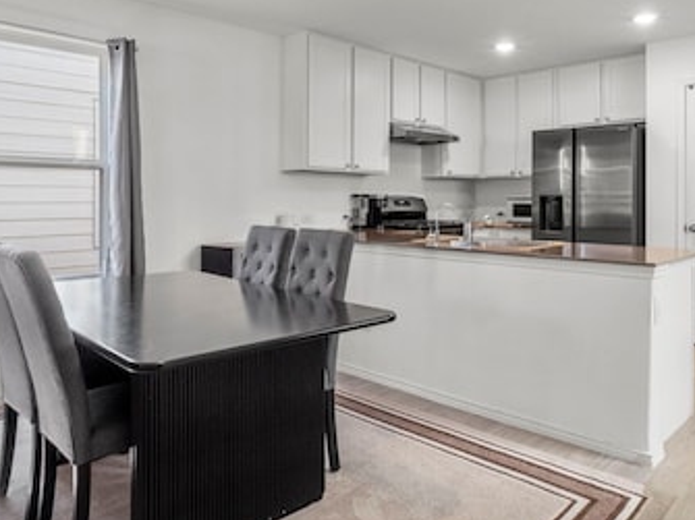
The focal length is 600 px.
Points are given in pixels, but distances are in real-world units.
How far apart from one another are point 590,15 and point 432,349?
2473mm

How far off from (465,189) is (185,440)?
198 inches

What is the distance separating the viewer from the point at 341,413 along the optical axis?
3.31 meters

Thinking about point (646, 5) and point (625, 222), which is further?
point (625, 222)

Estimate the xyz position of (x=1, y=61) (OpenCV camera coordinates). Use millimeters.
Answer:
(-1920, -1136, 3530)

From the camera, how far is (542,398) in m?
2.92

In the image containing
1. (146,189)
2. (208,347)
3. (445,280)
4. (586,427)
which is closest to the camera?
(208,347)

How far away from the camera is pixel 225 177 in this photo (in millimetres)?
4471

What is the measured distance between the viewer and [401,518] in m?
2.27

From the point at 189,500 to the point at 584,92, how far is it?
4.68 m

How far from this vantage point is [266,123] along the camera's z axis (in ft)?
15.3

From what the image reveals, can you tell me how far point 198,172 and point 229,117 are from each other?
1.59 feet

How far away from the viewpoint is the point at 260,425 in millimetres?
2254

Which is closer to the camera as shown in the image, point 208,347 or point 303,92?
point 208,347

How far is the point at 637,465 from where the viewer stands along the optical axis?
2569mm

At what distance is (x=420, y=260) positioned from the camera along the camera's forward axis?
11.3ft

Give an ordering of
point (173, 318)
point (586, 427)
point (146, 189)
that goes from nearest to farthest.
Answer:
point (173, 318)
point (586, 427)
point (146, 189)

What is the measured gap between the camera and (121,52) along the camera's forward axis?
3.73 m

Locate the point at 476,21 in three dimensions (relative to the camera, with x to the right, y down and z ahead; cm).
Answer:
(91, -169, 402)

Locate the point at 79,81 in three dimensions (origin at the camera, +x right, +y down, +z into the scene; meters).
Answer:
(-1.63, -1.12, 3.83)

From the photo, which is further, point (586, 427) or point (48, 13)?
point (48, 13)

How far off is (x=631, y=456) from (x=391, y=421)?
1160mm

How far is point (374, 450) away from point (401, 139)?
359 cm
